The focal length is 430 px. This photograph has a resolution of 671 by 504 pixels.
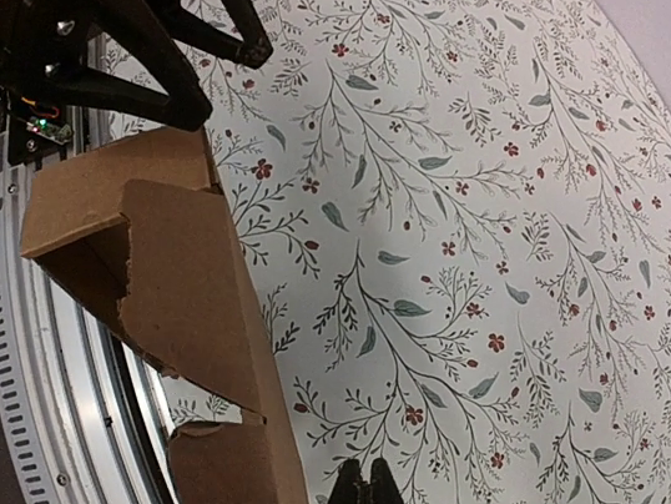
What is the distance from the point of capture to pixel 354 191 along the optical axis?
0.372 m

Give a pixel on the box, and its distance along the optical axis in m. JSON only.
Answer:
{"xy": [170, 270], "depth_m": 0.132}

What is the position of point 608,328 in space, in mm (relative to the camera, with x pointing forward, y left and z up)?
(360, -271, -77)

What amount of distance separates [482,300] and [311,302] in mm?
148

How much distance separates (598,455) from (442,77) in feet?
1.379

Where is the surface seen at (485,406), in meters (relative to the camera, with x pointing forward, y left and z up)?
(0.330, -0.127, -0.131)

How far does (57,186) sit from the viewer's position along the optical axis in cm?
15.8

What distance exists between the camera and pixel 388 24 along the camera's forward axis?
0.436 meters

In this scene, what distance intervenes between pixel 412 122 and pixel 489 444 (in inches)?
12.08

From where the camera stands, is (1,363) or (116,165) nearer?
(116,165)

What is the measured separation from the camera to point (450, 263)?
1.190 feet

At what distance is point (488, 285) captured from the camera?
0.361 metres

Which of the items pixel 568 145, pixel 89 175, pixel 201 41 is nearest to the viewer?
pixel 89 175

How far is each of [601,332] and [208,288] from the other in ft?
1.254

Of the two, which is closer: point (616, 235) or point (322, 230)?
point (322, 230)

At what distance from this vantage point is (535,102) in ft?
1.400

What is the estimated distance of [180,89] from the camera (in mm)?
135

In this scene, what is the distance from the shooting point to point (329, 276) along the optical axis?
0.349 m
